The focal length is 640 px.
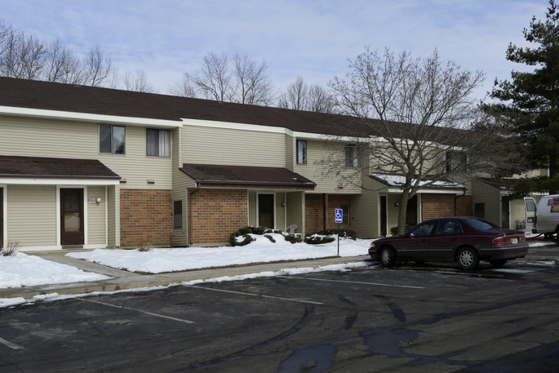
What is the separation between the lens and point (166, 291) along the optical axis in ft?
47.0

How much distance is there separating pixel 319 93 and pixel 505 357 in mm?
57377

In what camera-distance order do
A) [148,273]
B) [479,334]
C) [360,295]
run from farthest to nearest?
1. [148,273]
2. [360,295]
3. [479,334]

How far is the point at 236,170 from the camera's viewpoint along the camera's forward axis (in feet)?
92.6

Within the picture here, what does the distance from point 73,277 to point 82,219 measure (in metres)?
8.94

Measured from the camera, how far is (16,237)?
22481 mm

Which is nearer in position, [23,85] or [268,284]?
[268,284]

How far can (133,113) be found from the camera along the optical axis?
26.2 m

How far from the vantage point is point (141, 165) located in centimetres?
2634

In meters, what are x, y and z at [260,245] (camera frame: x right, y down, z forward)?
(-0.72, 2.20, 24.28)

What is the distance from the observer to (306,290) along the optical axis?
14327mm

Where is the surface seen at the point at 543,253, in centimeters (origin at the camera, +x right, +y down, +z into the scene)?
(900, 227, 2285)

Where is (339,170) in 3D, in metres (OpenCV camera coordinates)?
(2.98, -0.78, 32.34)

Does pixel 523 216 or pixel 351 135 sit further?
pixel 523 216

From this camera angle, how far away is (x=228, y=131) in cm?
2906

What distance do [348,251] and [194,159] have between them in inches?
326

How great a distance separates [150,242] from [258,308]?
1508 centimetres

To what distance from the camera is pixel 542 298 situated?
12.5 meters

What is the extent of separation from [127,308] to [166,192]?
604 inches

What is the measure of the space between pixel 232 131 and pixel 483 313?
19.6 metres

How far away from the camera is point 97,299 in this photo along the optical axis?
13.2 m

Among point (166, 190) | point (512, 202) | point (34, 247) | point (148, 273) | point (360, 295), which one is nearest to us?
point (360, 295)
